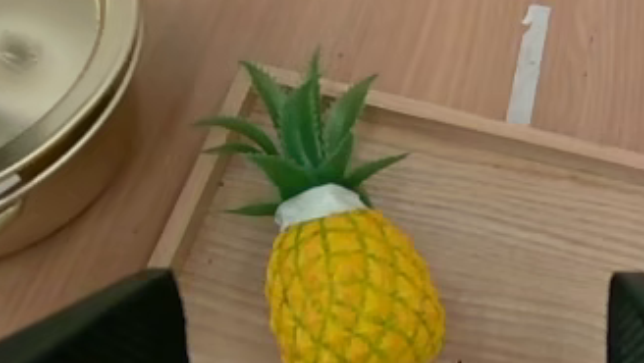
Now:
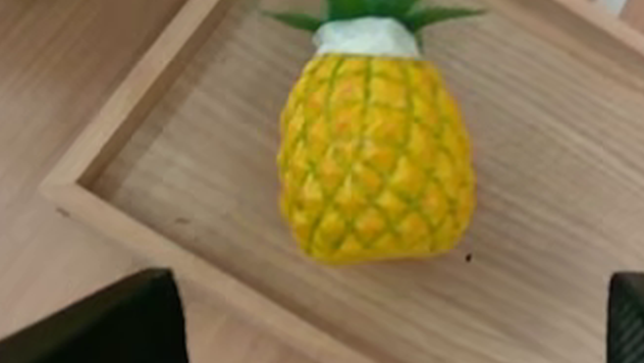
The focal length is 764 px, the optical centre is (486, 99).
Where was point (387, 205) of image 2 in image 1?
[366, 331]
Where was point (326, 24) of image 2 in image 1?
[281, 204]
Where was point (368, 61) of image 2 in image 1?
[321, 222]
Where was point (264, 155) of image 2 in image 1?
[262, 332]
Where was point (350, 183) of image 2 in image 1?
[331, 323]
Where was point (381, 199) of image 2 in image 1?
[360, 328]
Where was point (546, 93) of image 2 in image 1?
[486, 205]
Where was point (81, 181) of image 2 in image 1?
out of view
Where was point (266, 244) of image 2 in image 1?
out of view
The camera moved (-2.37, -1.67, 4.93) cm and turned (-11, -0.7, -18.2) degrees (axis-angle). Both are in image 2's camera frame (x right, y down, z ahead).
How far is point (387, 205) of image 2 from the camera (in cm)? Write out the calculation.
Same point in image 1: (366, 331)
Lens distortion: small
Without the rotation = (366, 331) rotated by (11, 0.7, 18.2) degrees = (338, 135)
Disparity in y = 135 - 205 = -70 px
Pixels from centre = 135 - 99 = 36 px
Depth = (focal length × move down - pixels from centre × move ahead) / disparity = (764 × (-1.67) - 36 × 4.93) / (-70) = (-1275.88 - 177.48) / (-70) = -1453.36 / (-70) = 20.8 cm
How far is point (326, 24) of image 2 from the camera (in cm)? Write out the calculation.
Same point in image 1: (281, 204)
Lens distortion: small
Without the rotation = (281, 204) rotated by (11, 0.7, 18.2) degrees = (291, -9)
Disparity in x = 291 - 326 = -35 px
Pixels from centre = 291 - 486 = -195 px
Depth = (focal length × move right - pixels from centre × move ahead) / disparity = (764 × (-2.37) - (-195) × 4.93) / (-35) = (-1810.68 - (-961.35)) / (-35) = -849.33 / (-35) = 24.3 cm
